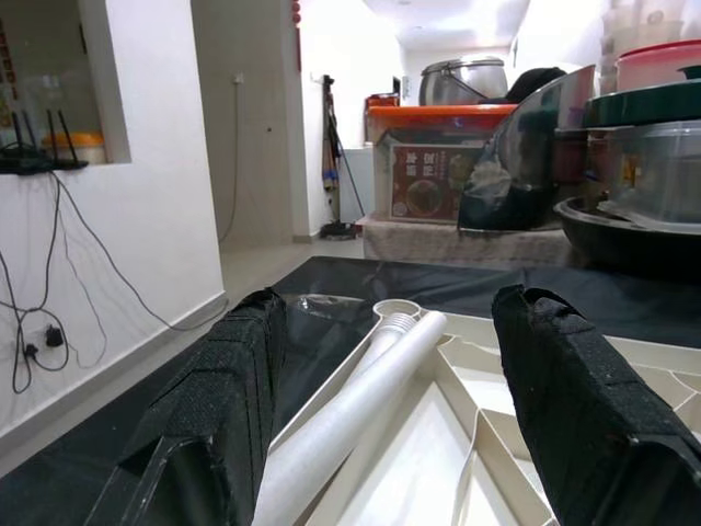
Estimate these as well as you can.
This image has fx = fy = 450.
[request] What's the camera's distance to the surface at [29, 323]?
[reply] 130 centimetres
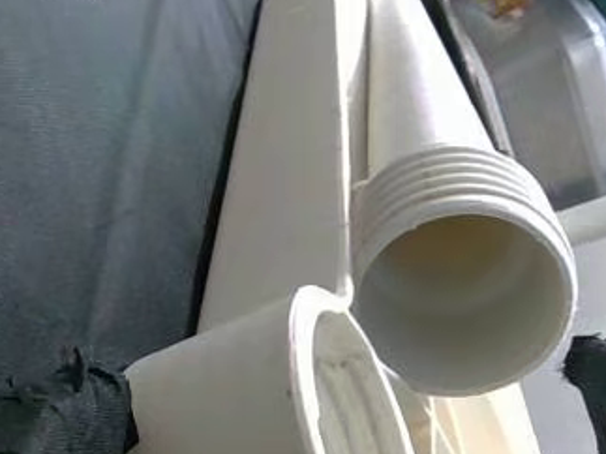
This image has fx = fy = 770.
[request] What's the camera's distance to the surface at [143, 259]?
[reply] 19 centimetres
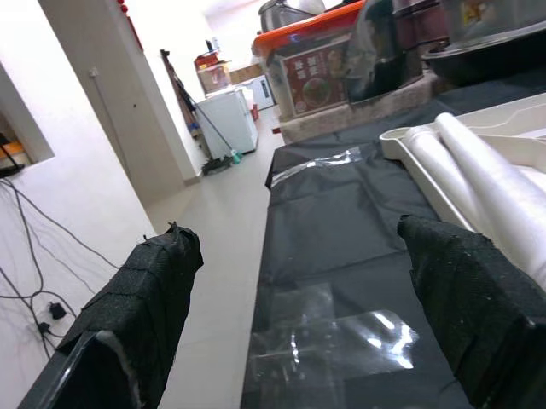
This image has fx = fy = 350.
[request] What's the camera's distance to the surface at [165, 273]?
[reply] 8 centimetres
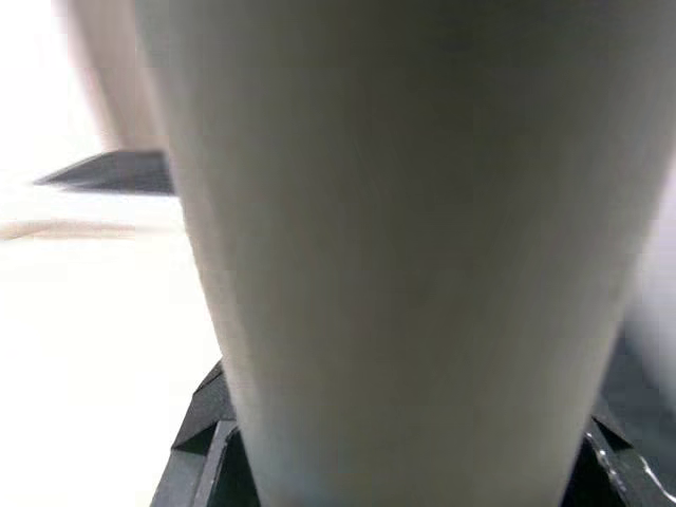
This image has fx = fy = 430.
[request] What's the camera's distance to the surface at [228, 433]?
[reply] 7 centimetres
